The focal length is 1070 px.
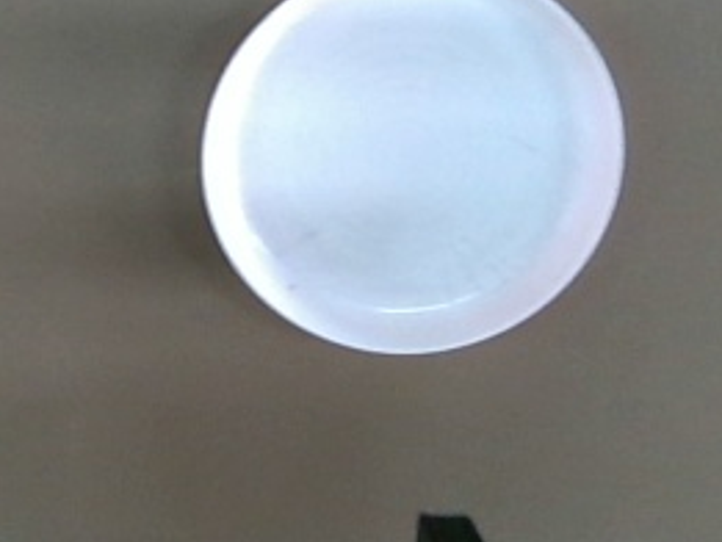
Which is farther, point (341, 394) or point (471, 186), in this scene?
point (341, 394)

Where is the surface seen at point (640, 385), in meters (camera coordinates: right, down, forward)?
(0.133, 0.054, 0.558)

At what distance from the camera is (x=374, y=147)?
497 millimetres

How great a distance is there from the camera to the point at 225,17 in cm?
47.1

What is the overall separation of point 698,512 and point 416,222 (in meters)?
0.21

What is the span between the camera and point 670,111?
0.51 meters

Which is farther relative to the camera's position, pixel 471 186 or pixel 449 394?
pixel 449 394

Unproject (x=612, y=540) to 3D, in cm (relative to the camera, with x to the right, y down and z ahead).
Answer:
(12.4, 13.5, 59.0)

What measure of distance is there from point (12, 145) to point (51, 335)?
9.9 cm

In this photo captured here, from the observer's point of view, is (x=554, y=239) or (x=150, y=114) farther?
(x=554, y=239)

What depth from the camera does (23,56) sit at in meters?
0.47

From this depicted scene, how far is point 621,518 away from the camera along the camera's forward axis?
586 mm

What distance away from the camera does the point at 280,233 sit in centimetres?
50.7

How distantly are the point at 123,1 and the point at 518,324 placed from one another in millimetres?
244

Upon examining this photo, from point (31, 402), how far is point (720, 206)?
1.130 feet

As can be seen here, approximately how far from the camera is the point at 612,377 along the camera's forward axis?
55.5cm

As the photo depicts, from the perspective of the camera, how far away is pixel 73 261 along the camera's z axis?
50.7 centimetres

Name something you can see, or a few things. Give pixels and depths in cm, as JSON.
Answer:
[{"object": "plate", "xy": [416, 156], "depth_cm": 50.0}]
